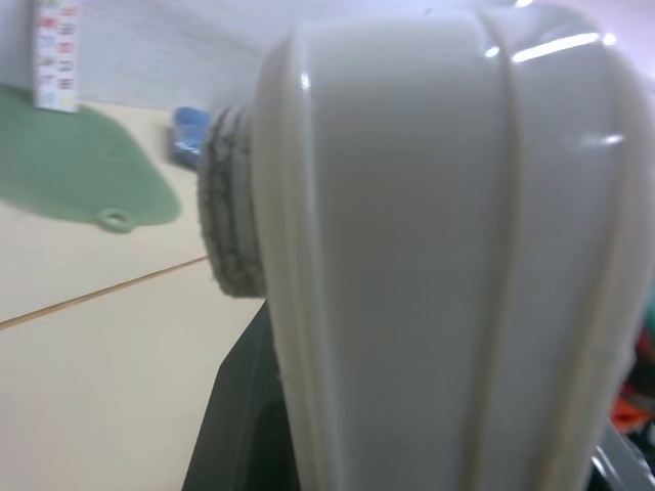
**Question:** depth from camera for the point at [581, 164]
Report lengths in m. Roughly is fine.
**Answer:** 0.05 meters.

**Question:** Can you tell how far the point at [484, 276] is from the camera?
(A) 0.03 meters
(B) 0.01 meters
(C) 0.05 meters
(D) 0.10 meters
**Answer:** (C)

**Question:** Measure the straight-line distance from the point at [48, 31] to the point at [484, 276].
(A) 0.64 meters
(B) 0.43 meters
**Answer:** (A)

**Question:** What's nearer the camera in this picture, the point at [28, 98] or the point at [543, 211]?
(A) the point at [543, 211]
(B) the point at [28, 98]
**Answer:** (A)

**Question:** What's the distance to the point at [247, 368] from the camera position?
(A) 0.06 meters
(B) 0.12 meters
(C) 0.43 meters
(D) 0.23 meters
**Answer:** (A)

